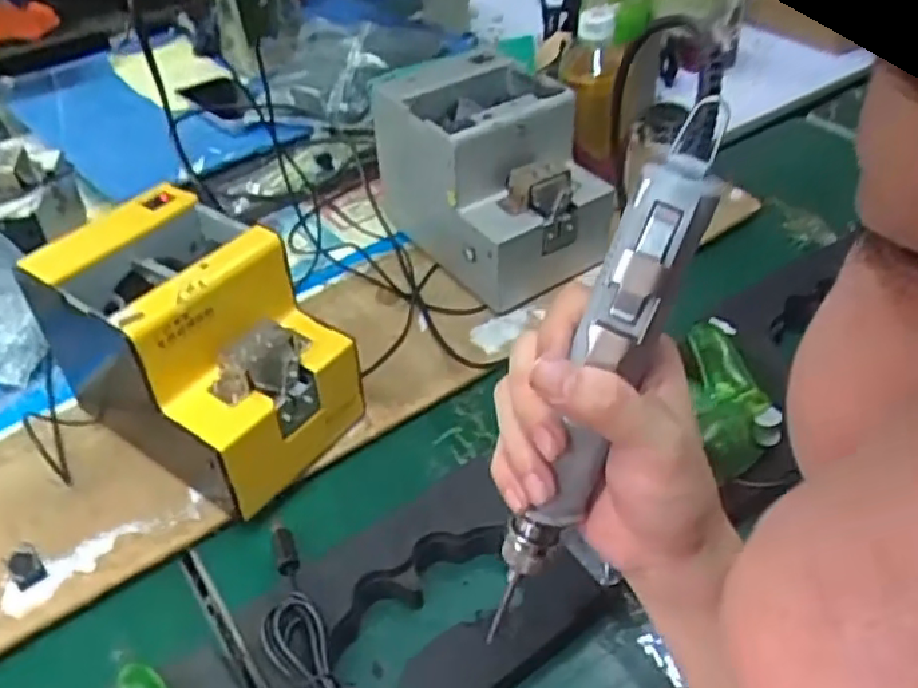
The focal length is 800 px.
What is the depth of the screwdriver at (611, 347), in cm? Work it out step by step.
Edges: (718, 96), (487, 639)
Actual size across the line of sight ≈ 24.4 cm
Size in the image = √((718 − 487)² + (639 − 96)²) = 590 px
Distance from the camera = focal length × actual size ÷ size in the image = 800 × 24.4 ÷ 590 = 33.1 cm
